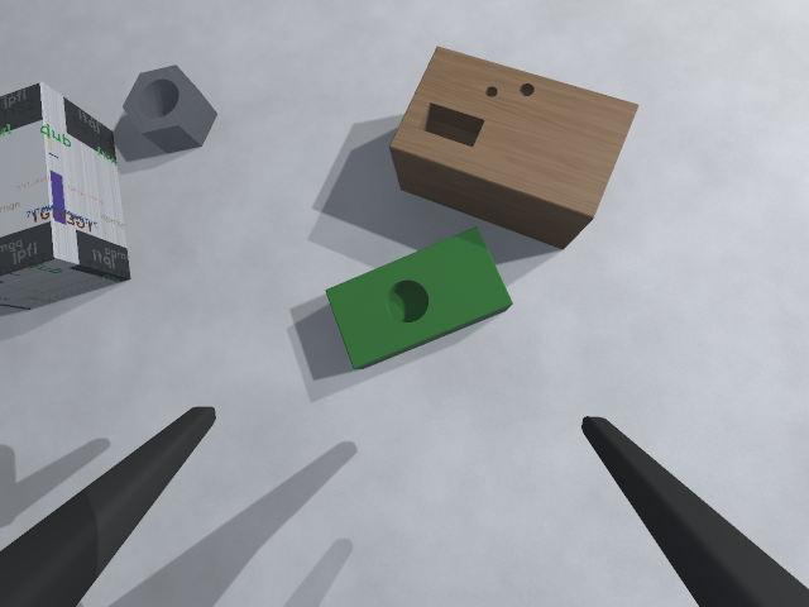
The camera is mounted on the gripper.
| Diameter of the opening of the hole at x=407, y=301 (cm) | 2.0 |
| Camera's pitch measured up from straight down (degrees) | 12 |
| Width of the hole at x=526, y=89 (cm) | 0.6 |
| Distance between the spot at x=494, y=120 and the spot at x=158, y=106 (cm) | 19.9 |
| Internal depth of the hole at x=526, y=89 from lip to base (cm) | 0.3 |
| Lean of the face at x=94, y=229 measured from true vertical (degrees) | 0 |
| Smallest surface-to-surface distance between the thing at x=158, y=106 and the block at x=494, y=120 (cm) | 12.4 |
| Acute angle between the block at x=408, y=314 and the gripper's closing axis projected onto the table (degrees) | 23 |
